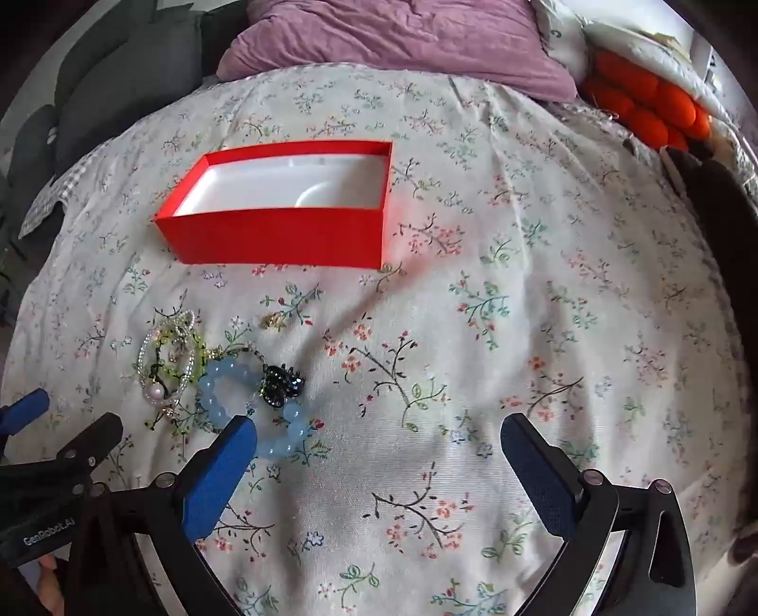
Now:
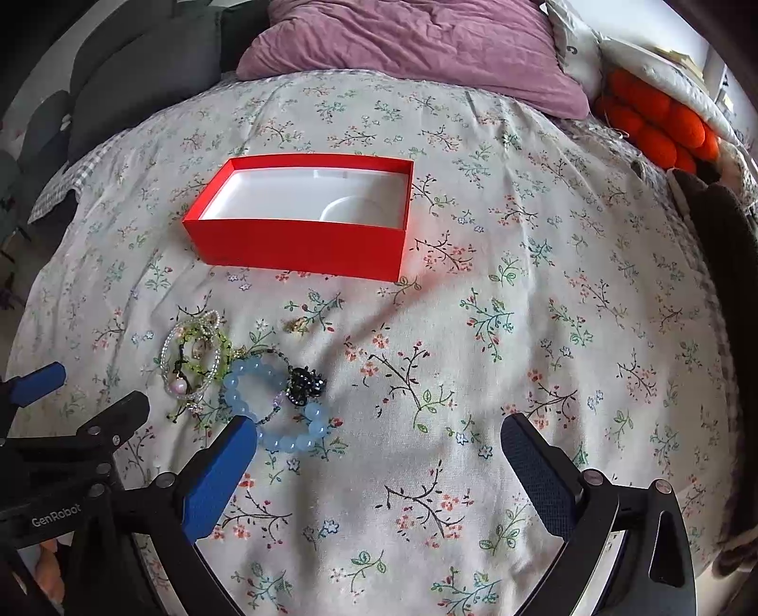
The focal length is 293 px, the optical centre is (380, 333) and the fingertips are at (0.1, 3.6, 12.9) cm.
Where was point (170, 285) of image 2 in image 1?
[147, 287]
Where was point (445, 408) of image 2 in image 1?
[437, 403]
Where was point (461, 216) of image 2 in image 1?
[448, 198]
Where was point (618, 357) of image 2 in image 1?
[624, 340]
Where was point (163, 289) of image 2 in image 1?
[141, 292]
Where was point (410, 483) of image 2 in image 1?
[401, 489]
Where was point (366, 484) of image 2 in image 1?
[352, 491]
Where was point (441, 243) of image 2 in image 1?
[427, 226]
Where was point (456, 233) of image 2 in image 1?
[443, 216]
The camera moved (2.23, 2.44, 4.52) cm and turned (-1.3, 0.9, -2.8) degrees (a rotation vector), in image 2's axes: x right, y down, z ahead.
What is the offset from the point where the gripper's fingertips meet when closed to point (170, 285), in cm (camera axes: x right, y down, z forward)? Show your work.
Same point in image 1: (147, 287)
Lens distortion: too large to triangulate
Depth ≈ 21.7 cm
Right of the camera ≈ -19.4 cm
Down from the camera ≈ -4.5 cm
From the fingertips = (right, down, depth) - fingertips = (-19.4, -4.5, 21.7) - (0.1, 3.6, 12.9) = (-19.5, -8.1, 8.8) cm
Would the fingertips close on that exact spot? no
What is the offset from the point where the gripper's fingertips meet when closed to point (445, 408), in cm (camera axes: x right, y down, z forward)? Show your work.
Same point in image 1: (437, 403)
Lens distortion: too large to triangulate
Depth ≈ 18.3 cm
Right of the camera ≈ 4.2 cm
Down from the camera ≈ 4.9 cm
From the fingertips = (right, down, depth) - fingertips = (4.2, 4.9, 18.3) - (0.1, 3.6, 12.9) = (4.1, 1.3, 5.4) cm
Would the fingertips close on that exact spot? no
